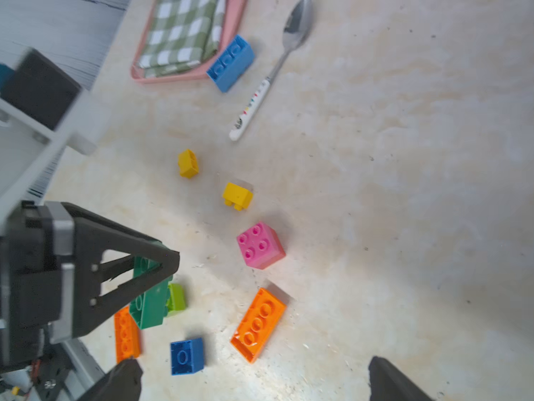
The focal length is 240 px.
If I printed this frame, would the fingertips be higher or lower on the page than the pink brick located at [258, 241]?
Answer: lower
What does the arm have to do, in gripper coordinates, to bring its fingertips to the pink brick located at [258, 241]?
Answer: right by 0.1 in; down by 1.1 in; forward by 5.5 in
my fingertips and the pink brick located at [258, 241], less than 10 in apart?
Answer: yes
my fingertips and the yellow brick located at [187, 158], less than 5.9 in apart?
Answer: no
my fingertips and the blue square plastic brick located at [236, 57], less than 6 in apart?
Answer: no
